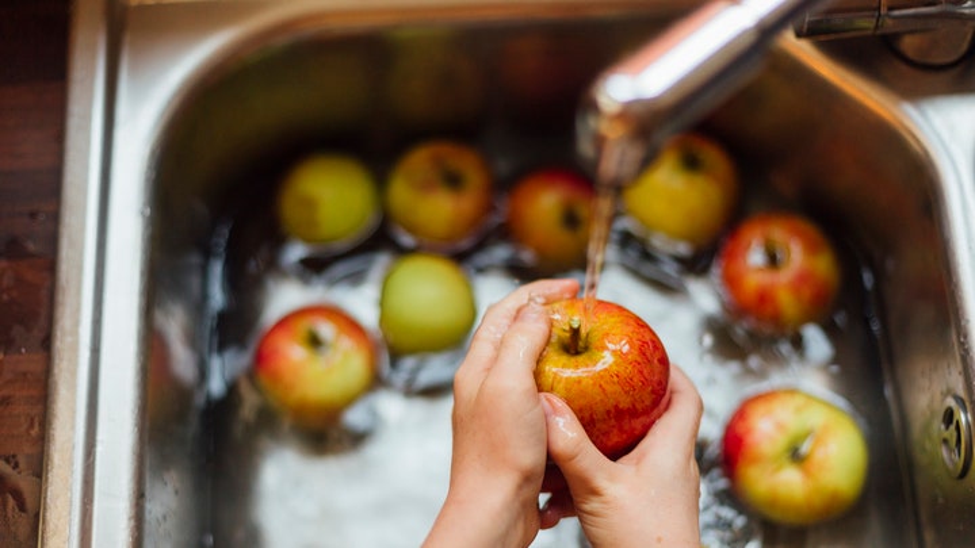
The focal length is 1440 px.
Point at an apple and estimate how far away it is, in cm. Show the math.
Location: (605, 371)
Endpoints: (568, 299), (641, 439)
Size in pixels = √((641 - 568)² + (439 - 299)²) = 158 px
Physical size ≈ 7.0 cm
Depth = focal length × physical size / size in pixels = 1440 × 7.0 / 158 = 63.8 cm
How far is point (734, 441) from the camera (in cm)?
74.6
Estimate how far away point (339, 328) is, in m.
0.782
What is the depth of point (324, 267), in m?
0.839
